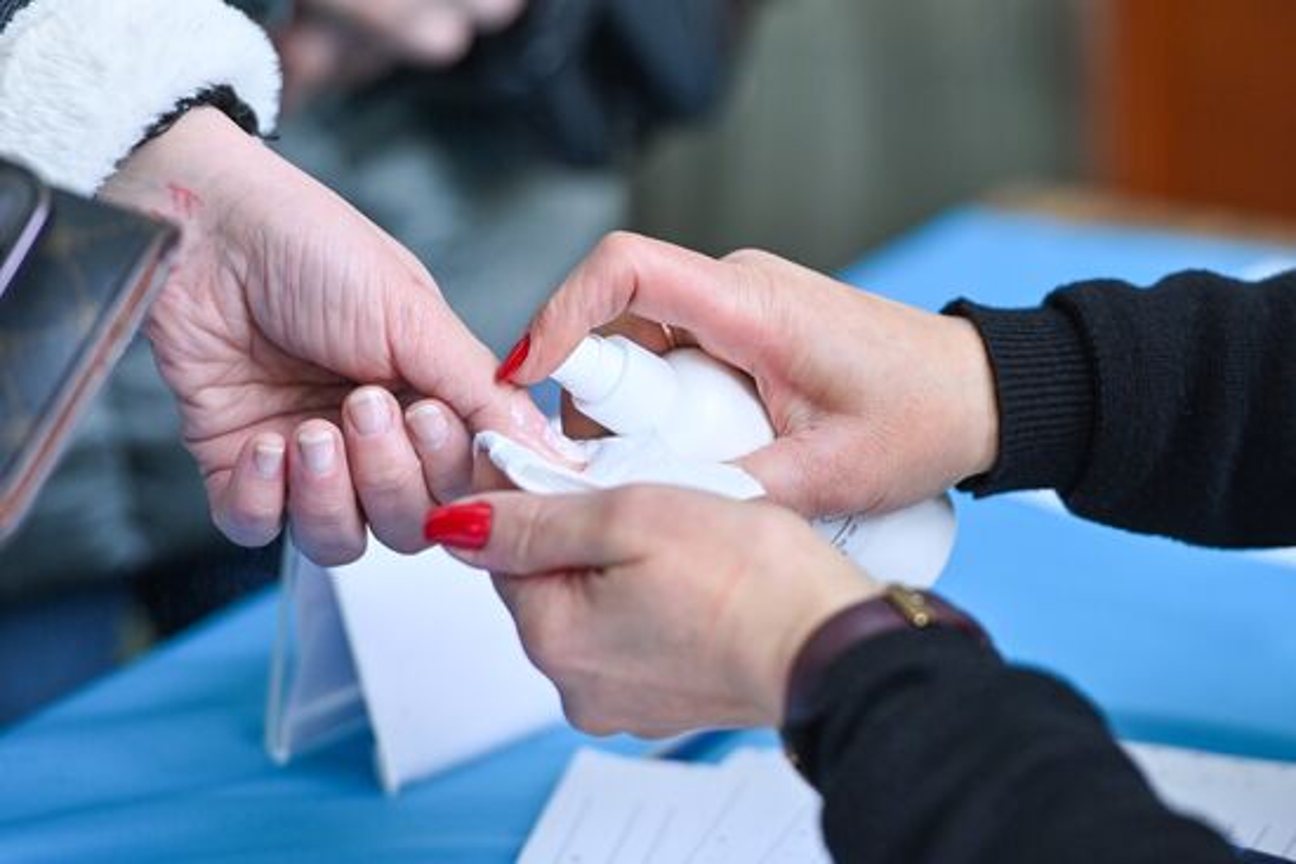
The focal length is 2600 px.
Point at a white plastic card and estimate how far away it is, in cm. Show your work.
Pixel: (401, 665)
Opposite edges: (276, 641), (557, 695)
Span in pixels = √((557 - 276)² + (695 - 641)²) = 286 px
Actual span ≈ 10.3 cm
Depth = focal length × actual span / span in pixels = 2600 × 10.3 / 286 = 93.6 cm
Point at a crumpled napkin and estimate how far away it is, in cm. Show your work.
Pixel: (616, 467)
Opposite edges: (477, 448), (764, 488)
Span in pixels = √((764 - 477)² + (488 - 448)²) = 290 px
Actual span ≈ 9.2 cm
Depth = focal length × actual span / span in pixels = 2600 × 9.2 / 290 = 82.5 cm
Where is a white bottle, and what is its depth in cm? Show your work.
Pixel: (734, 432)
Opposite edges: (578, 347), (946, 559)
Span in pixels = √((946 - 578)² + (559 - 347)²) = 425 px
Actual span ≈ 14.0 cm
Depth = focal length × actual span / span in pixels = 2600 × 14.0 / 425 = 85.6 cm
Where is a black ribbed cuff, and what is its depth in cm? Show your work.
Pixel: (1035, 396)
Opposite edges: (1026, 309), (1045, 488)
Span in pixels = √((1045 - 1026)² + (488 - 309)²) = 180 px
Actual span ≈ 6.4 cm
Depth = focal length × actual span / span in pixels = 2600 × 6.4 / 180 = 92.4 cm
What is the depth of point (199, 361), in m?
0.911
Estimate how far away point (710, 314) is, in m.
0.869
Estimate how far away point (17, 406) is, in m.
0.711
